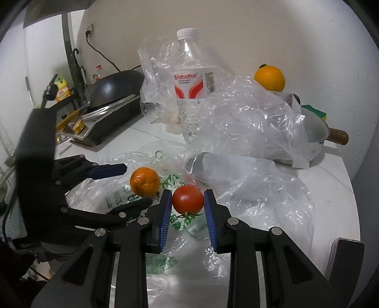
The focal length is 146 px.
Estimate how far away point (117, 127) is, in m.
0.464
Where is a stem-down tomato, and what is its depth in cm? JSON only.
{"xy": [188, 199], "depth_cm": 11.3}
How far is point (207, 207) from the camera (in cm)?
10.0
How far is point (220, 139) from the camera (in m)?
0.166
